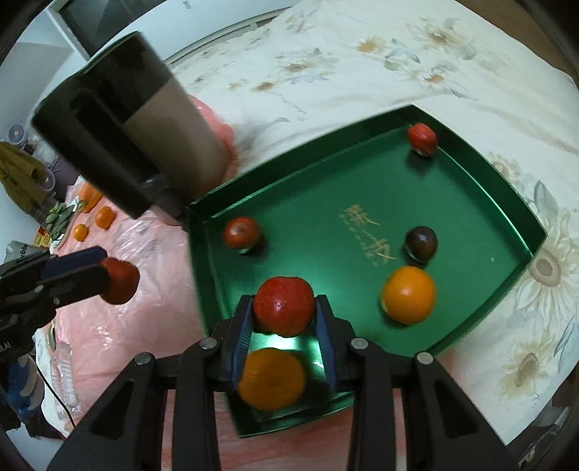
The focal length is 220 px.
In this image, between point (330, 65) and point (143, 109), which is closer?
point (143, 109)

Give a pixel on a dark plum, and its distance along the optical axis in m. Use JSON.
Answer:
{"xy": [420, 244], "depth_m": 0.137}

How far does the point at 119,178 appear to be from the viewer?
13.3 centimetres

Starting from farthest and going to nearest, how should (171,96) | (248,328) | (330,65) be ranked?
(330,65) → (171,96) → (248,328)

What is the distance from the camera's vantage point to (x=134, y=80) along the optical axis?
124mm

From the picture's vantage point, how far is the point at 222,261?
208 mm

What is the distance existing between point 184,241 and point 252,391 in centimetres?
18.8

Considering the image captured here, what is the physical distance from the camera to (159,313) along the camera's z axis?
0.649 ft

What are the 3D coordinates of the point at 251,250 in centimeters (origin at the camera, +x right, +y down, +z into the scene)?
(-2.9, 0.7, 20.4)

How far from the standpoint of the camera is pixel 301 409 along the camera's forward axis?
127 mm

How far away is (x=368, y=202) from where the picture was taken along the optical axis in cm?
19.1

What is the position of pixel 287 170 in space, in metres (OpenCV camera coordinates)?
(0.004, -0.078, 0.229)

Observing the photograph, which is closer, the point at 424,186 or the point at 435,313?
the point at 435,313

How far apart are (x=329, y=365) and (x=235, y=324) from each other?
4.4 cm

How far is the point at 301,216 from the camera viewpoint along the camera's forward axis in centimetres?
20.5

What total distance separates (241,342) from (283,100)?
354mm

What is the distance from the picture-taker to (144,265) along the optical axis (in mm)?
244

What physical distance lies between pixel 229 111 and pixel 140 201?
11.03 inches
